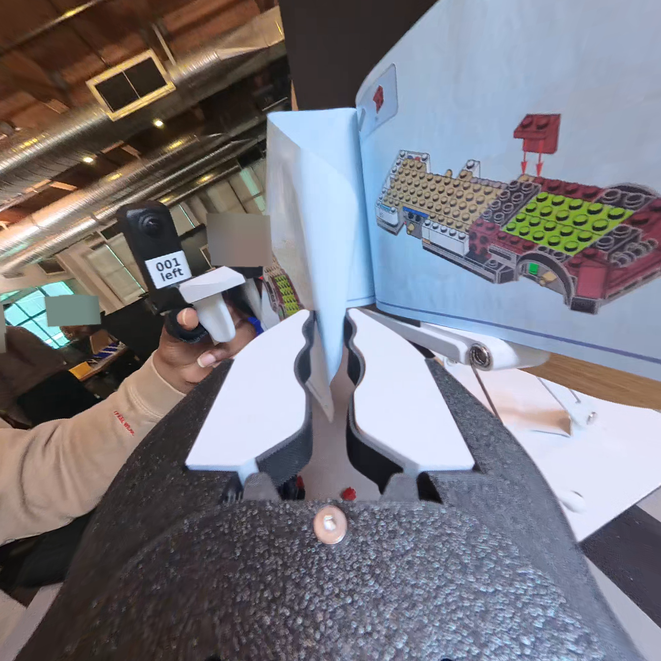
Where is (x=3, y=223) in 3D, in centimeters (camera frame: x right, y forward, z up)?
(-555.2, 471.1, 181.6)

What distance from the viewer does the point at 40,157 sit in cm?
275.0

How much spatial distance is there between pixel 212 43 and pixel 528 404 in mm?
4042

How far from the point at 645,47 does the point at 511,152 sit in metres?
0.034

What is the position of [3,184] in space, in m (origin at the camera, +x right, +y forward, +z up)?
(-3.306, 2.804, 1.474)

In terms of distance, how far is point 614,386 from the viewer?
0.321 ft

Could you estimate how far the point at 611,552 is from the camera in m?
0.165

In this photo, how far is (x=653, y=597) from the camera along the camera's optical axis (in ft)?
0.477

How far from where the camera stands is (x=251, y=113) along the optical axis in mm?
4885

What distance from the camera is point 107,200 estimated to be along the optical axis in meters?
4.962

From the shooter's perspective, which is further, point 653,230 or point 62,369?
point 62,369

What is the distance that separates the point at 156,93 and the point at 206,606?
391.6cm

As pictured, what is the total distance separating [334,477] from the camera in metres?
0.300

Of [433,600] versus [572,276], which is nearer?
[433,600]

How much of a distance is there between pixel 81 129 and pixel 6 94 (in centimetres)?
96.5

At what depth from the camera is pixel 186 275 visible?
0.308m

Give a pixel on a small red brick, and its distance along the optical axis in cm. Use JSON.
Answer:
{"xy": [347, 493], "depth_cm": 26.9}

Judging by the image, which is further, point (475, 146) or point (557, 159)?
point (475, 146)
